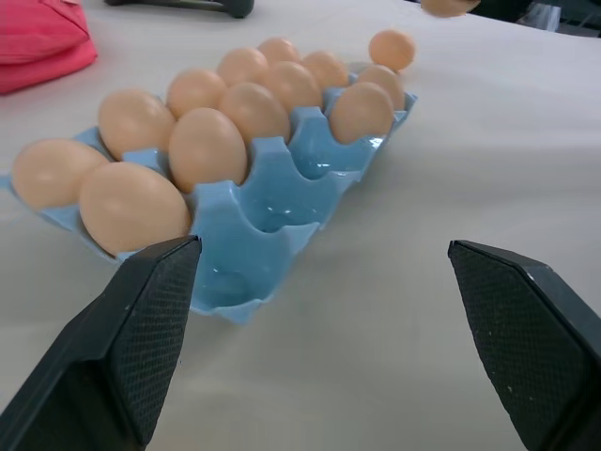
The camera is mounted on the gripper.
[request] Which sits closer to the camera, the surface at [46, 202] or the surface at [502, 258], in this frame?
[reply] Of the surface at [46, 202] and the surface at [502, 258], nearest the camera position is the surface at [502, 258].
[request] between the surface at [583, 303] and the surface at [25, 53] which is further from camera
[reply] For the surface at [583, 303] versus the surface at [25, 53], the deeper object is the surface at [25, 53].
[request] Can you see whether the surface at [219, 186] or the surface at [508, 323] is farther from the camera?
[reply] Out of the surface at [219, 186] and the surface at [508, 323], the one further from the camera is the surface at [219, 186].
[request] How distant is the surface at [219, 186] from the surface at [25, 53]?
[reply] Between the surface at [25, 53] and the surface at [219, 186], the distance is 24.8 cm.
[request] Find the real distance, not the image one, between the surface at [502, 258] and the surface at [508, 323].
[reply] The segment joining the surface at [502, 258] and the surface at [508, 323] has a length of 1.4 cm.
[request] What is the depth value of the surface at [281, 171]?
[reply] The surface at [281, 171] appears at a camera distance of 18.5 cm.
